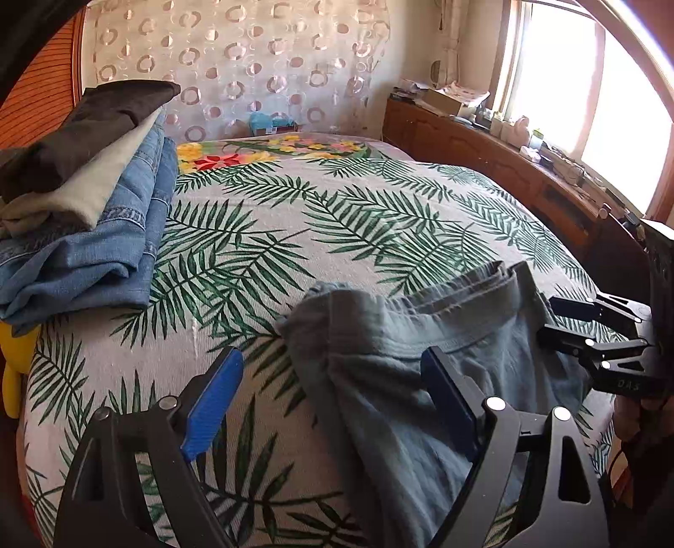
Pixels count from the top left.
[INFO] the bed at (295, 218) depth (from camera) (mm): 229
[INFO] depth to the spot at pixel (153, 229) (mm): 168
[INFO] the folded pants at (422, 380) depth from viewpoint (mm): 104
